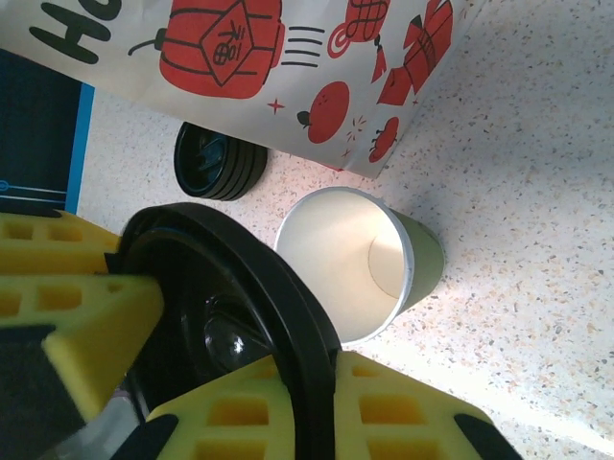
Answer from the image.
> Estimate how far from the lens the point at (25,431) is. I need it in inches. No need to be exact. Don't use digits.
four inches
> Estimate how far from the lens the point at (541,149) is. I need it in inches. No need to be exact. Don't use digits.
ten inches
> Estimate how far from the lens the point at (258,306) is. I need it in inches. No need to be exact. Don't use digits.
three inches
